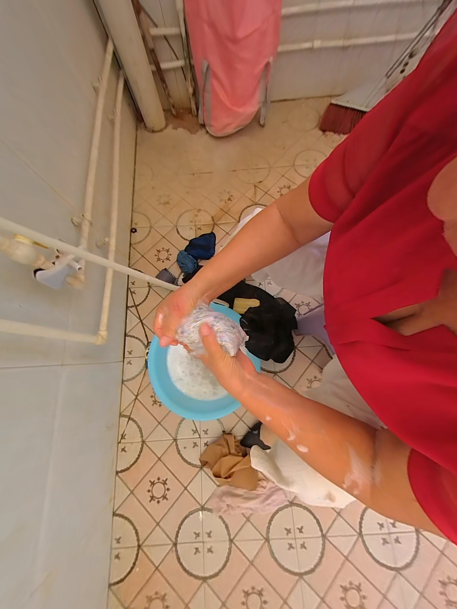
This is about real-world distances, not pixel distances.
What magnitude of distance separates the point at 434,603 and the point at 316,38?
2.035 m

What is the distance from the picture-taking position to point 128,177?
91.9cm

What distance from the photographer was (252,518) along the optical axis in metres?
0.657

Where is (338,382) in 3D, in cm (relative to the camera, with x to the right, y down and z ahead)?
(22.5, 15.9, 41.3)

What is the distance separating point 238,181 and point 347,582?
4.998ft

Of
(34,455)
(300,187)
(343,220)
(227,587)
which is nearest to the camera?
(343,220)

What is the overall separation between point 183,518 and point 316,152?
1615mm

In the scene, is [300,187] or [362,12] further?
[362,12]

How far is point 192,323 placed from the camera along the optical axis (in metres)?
0.317

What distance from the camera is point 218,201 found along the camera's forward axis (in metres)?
0.970

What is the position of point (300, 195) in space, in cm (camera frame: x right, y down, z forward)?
(11.1, -16.9, 31.3)

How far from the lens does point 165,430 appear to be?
2.412ft

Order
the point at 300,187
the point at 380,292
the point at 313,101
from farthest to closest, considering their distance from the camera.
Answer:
the point at 313,101, the point at 300,187, the point at 380,292

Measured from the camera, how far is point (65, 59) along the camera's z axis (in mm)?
601

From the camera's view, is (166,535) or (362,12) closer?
(166,535)

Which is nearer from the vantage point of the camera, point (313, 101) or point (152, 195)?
point (152, 195)

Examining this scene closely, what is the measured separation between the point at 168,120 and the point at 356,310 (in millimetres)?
1289

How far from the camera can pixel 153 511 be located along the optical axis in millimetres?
667

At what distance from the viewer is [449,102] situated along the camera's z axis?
146 millimetres

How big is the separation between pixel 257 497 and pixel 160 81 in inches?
65.78

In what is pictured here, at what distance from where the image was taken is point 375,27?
848 mm

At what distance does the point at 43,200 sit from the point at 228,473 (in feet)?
3.011

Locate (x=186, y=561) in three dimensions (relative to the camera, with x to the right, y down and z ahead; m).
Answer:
(-0.131, 0.808, 0.635)
